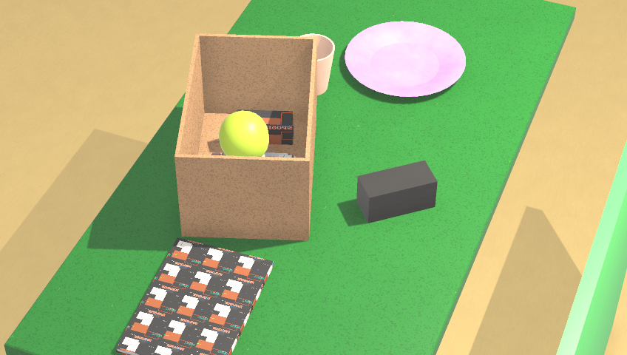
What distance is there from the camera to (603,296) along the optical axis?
2.010 m

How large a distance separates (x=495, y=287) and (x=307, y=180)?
1276 millimetres

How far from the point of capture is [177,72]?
3.741 meters

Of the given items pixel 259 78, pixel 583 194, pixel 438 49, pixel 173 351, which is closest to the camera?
pixel 173 351

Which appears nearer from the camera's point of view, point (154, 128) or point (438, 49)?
point (438, 49)

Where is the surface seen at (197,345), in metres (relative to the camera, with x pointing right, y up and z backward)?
(-0.168, -0.242, -1.918)

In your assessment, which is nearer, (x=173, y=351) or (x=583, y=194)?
(x=173, y=351)

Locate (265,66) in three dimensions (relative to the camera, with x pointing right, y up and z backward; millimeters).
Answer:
(-80, 185, -2224)

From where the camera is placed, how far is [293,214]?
2046mm

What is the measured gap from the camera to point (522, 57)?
2421mm

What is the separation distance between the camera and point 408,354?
1.921m

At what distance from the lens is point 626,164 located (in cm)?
181.3

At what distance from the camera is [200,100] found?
7.303ft

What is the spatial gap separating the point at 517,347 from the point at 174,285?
4.096 feet

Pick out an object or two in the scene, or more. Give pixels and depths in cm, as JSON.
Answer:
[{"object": "plate", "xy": [405, 58], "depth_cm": 241.0}]

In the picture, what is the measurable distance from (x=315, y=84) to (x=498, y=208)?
130.1cm

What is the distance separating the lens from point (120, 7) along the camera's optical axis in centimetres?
396.4

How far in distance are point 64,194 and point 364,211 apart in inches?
57.17
